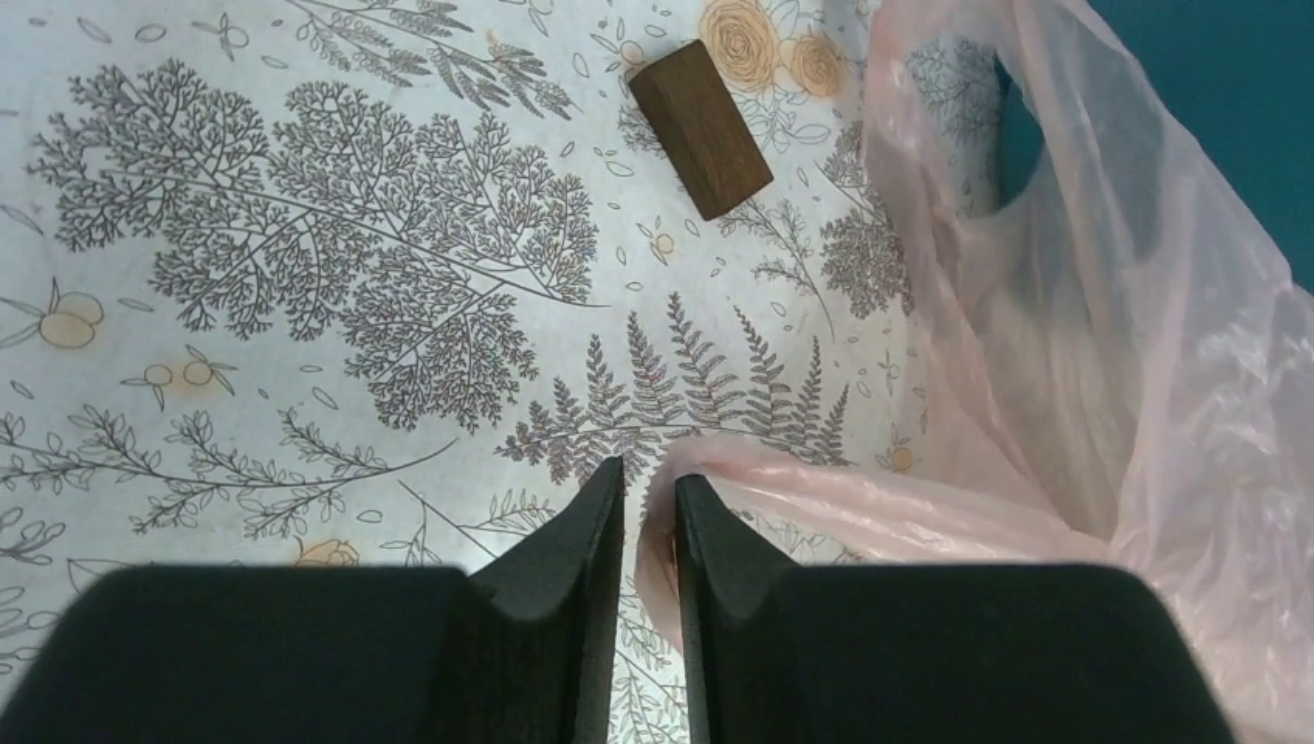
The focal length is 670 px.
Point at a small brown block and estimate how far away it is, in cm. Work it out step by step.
Position in the image: (682, 93)
Edge pixels: (663, 59), (738, 202)
Size in pixels = sqrt((738 - 663)^2 + (202 - 59)^2) = 161 px
True size ≈ 5.8 cm
Distance = focal length * true size / size in pixels = 670 * 5.8 / 161 = 24.1 cm
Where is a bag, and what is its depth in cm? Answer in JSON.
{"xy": [1189, 456], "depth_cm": 24.2}
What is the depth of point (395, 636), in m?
0.03
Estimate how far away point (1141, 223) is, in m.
0.24
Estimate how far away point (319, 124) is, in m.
0.20
